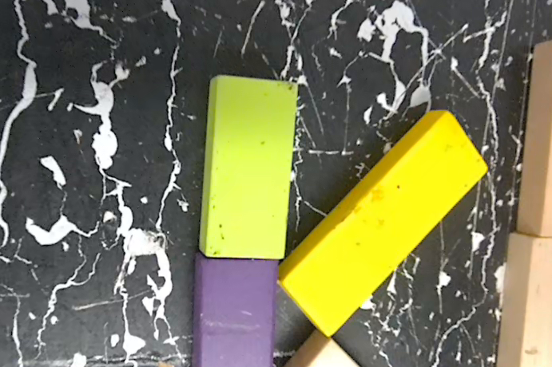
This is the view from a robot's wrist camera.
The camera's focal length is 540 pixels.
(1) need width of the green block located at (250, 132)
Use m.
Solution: 0.031m
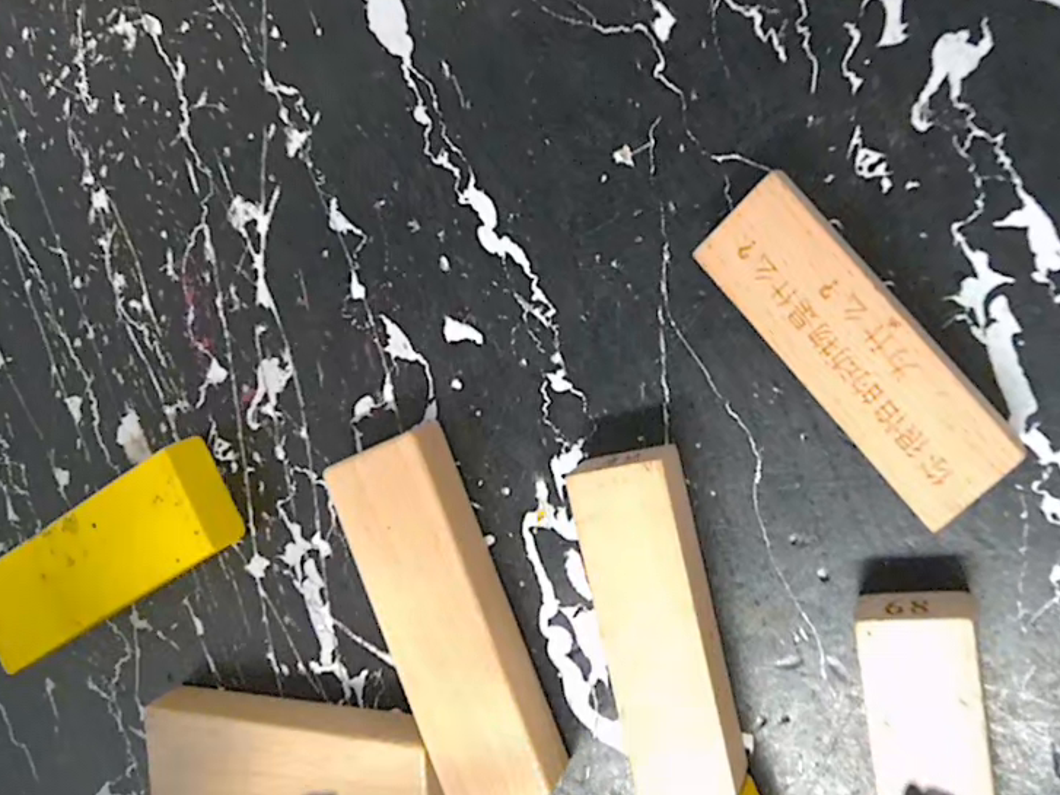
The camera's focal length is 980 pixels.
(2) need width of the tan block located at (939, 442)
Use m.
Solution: 0.025m
